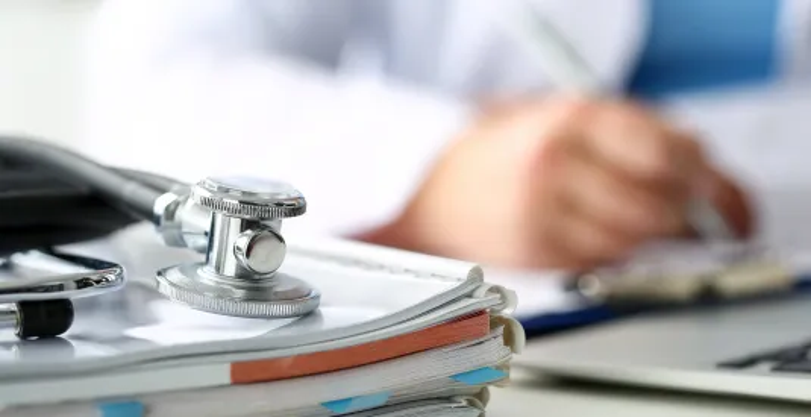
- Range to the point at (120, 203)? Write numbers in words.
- Forty-five centimetres.
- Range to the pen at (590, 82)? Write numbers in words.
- Seventy-six centimetres.
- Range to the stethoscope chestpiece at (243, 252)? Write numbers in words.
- Forty-two centimetres.
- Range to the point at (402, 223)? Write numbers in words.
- Sixty-seven centimetres.
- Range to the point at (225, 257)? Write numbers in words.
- Forty-two centimetres.
